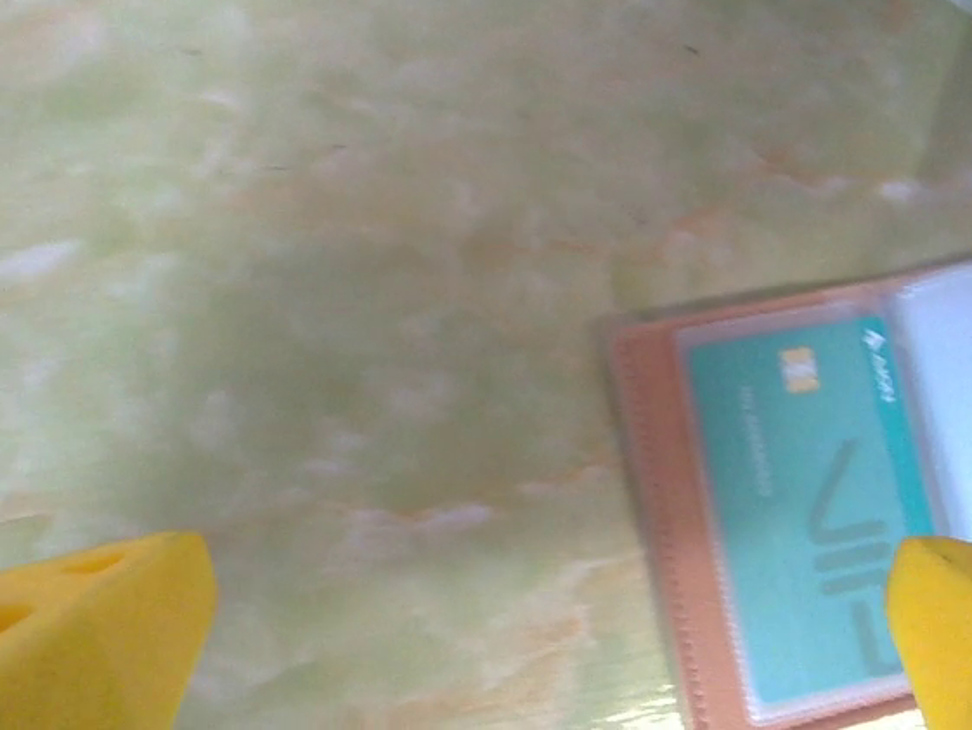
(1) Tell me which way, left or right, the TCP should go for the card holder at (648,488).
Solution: Right, judging by the image.
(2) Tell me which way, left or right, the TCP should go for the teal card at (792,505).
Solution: Right, judging by the image.
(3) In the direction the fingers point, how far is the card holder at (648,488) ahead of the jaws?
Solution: That'd be 6 cm.
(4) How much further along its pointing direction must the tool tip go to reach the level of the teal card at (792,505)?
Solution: The teal card at (792,505): 6 cm.
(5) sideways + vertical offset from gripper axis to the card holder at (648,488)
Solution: The gripper should go 3 cm to the right and 5 cm down.
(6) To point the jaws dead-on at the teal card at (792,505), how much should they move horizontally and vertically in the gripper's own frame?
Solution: To center the teal card at (792,505) on the tool axis, the gripper moves 6 cm to the right and 5 cm down.
